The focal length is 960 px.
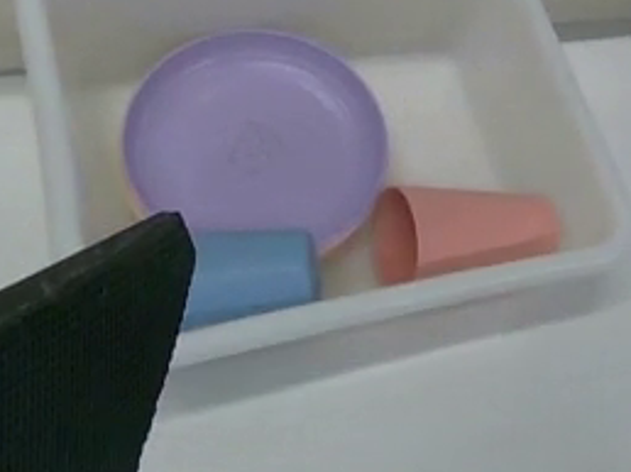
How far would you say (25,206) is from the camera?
2.483ft

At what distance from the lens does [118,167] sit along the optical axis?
77.6 cm

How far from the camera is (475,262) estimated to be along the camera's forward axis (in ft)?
2.33

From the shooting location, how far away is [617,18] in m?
0.95

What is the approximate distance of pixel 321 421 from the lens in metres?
0.71

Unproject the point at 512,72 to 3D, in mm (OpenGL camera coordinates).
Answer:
(165, 138, -791)

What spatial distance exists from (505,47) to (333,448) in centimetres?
35.0

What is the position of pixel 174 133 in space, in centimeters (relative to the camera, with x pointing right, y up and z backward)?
(-10.6, 8.1, -77.6)

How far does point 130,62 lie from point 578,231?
376 millimetres

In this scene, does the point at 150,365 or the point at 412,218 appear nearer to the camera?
the point at 150,365

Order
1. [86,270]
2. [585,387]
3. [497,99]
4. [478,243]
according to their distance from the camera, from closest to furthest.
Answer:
[86,270], [478,243], [585,387], [497,99]

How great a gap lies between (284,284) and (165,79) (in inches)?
9.09

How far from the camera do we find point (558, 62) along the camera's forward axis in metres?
0.75

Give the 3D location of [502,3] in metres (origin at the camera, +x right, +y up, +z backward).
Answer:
(0.157, 0.196, -0.790)

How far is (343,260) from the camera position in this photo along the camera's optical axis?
77.4 centimetres

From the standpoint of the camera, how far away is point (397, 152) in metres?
0.83

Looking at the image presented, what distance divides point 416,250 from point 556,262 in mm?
100

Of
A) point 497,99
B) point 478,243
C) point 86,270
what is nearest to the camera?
point 86,270

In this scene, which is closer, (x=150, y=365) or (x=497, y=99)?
(x=150, y=365)

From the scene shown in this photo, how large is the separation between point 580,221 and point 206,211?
28.2 centimetres

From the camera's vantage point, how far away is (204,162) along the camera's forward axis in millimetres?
770

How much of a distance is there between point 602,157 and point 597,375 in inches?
7.06

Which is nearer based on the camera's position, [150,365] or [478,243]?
[150,365]
